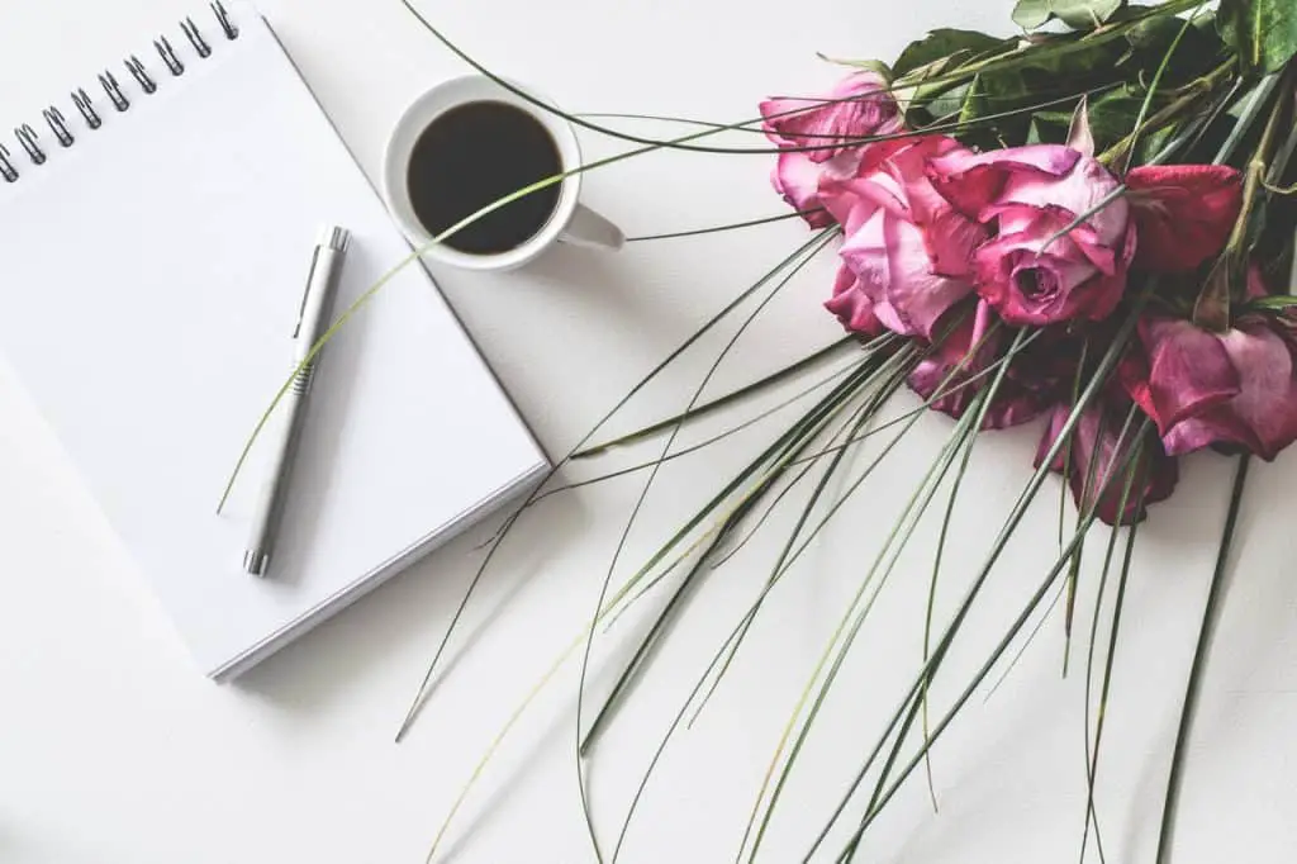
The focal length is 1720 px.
distance camera the pen barrel near column 295, row 399
Answer in a sentence.
Answer: I'd say 26.8 in.
Along the viewing direction, how far away is point column 1274, row 615? Answer in a sentence.
Answer: It's about 27.3 in away.
Judging by depth only, is the pen clip near column 307, row 292 nearer to the viewer than point column 1253, row 8? True or false?
Answer: false
How far is the white coffee cup near column 570, row 190 from me, looking through this camera? Tell me briefly.
Answer: Somewhere near 25.1 in.
